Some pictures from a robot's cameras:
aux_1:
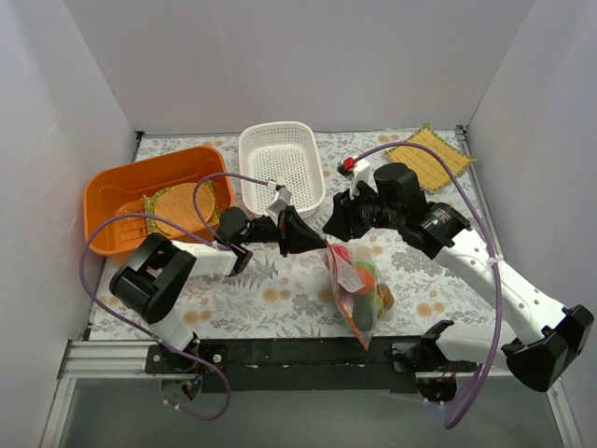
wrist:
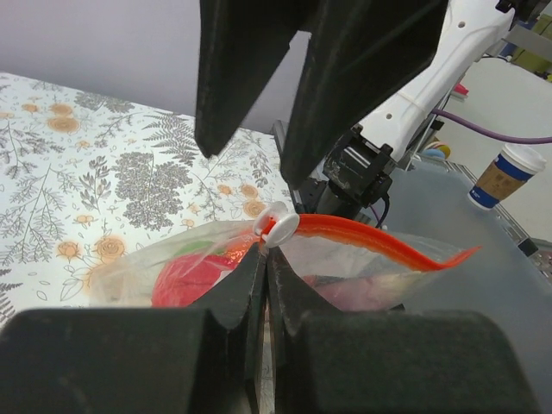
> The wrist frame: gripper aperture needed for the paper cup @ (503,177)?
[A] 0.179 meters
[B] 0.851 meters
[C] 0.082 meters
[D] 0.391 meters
C
